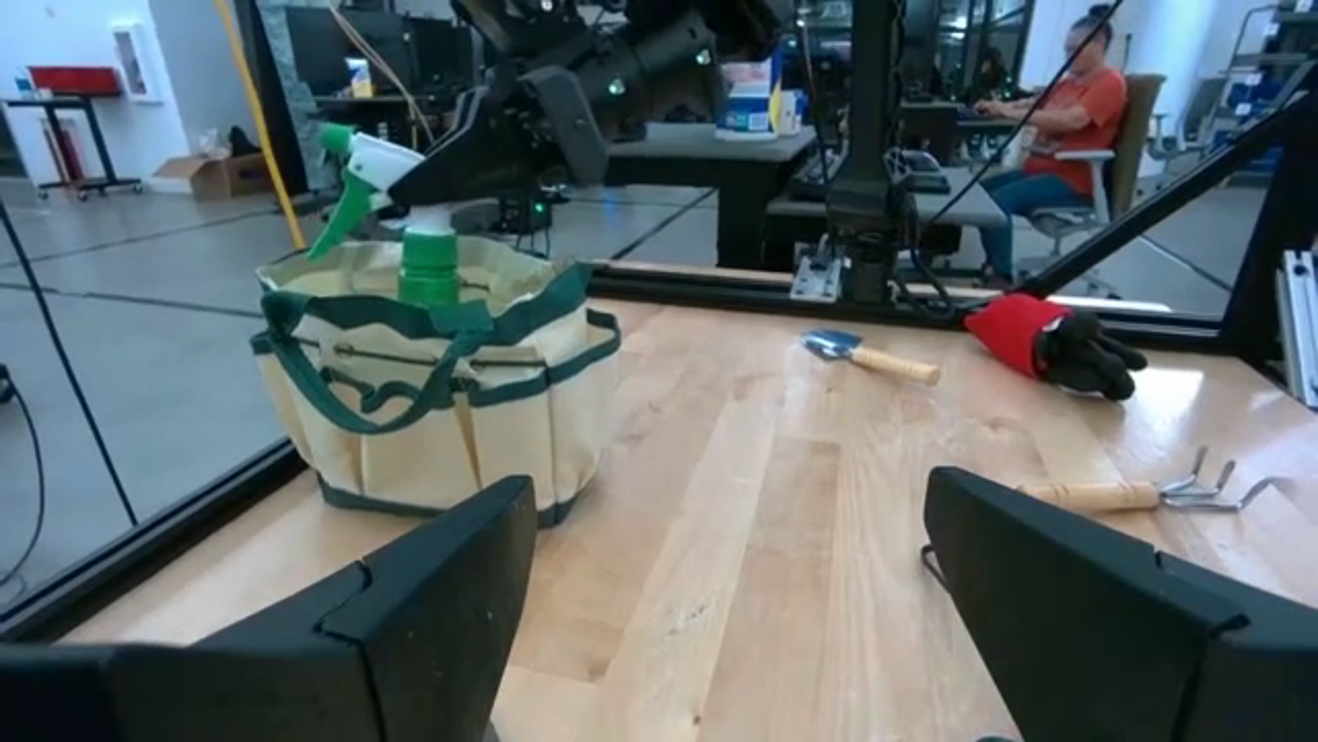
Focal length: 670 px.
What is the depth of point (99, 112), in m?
4.947
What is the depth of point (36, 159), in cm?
491.1
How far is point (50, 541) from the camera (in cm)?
169.8
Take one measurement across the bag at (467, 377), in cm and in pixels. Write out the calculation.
True span ≈ 18.9 cm
Edge pixels: (258, 359), (613, 391)
Span in pixels = √((613 - 258)² + (391 - 359)²) = 356 px
